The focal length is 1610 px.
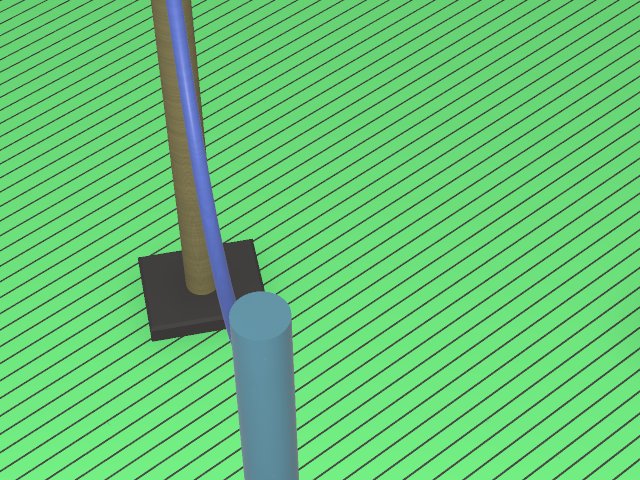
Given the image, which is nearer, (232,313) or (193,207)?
(232,313)

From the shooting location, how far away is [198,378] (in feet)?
3.385

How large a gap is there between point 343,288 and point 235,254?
2.99 inches

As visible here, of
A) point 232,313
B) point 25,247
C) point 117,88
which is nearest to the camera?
point 232,313

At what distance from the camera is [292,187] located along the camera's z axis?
113.9cm

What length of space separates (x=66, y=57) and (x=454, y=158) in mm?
311

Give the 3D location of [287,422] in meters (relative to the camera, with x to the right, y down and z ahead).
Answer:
(-0.013, 0.074, 0.654)

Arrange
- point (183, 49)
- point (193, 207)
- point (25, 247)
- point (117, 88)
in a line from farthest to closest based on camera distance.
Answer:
point (117, 88)
point (25, 247)
point (193, 207)
point (183, 49)

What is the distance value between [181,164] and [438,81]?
12.10 inches

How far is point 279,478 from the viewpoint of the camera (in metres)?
0.680

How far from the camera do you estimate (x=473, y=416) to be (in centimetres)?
101.0

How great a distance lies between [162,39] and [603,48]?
457 mm

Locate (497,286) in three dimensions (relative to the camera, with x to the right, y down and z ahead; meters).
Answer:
(0.119, 0.031, 1.077)

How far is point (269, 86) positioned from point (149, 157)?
11.2 centimetres

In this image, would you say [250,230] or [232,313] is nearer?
[232,313]

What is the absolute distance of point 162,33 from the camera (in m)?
0.885

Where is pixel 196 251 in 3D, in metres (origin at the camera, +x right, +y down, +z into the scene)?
(-0.079, 0.007, 1.023)

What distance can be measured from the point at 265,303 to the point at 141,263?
469 millimetres

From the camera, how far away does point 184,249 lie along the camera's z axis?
40.46 inches

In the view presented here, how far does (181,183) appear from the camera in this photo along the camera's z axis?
3.204 ft

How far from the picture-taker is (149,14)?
126.1 cm

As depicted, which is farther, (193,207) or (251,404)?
(193,207)

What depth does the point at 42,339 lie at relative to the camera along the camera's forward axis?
3.458ft
